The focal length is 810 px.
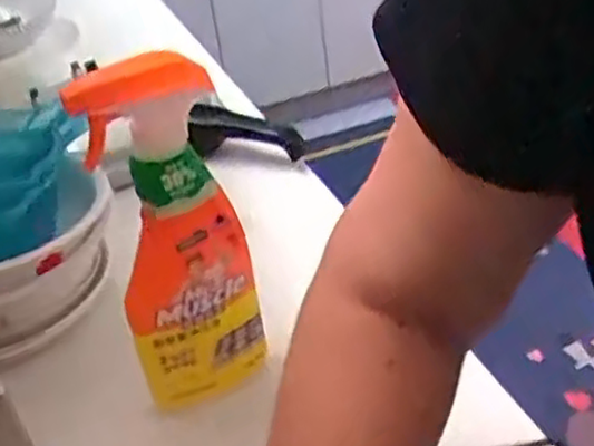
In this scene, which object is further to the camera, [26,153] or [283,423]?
[26,153]

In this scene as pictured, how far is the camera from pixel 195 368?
0.586 metres

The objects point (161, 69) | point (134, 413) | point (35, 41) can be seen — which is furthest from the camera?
point (35, 41)

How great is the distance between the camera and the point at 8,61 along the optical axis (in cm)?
127.3

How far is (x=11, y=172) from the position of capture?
2.333 feet

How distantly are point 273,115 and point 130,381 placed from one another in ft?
6.263

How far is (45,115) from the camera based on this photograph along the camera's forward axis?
0.743 meters

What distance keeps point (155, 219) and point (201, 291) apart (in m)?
0.068

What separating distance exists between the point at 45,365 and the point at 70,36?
2.959 ft

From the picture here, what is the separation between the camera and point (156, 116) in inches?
19.71

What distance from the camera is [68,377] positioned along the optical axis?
0.646m

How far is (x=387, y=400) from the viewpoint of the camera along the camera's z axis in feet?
1.271

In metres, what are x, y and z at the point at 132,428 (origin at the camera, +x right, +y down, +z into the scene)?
(-0.128, 0.160, 0.628)

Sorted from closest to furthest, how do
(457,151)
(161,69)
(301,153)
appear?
(457,151) < (161,69) < (301,153)

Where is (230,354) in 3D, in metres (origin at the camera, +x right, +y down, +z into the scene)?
(-0.050, 0.097, 0.597)

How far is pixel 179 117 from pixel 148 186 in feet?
0.226

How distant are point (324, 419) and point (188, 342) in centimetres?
21.0

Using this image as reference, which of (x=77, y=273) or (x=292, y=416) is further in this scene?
(x=77, y=273)

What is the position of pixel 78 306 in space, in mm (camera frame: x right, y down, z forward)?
(-186, 71, 688)

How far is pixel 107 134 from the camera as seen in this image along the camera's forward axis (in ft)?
1.630

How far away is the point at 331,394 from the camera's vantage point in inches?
15.15

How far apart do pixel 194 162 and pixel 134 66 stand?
0.239 feet

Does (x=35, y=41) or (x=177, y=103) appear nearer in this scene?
(x=177, y=103)
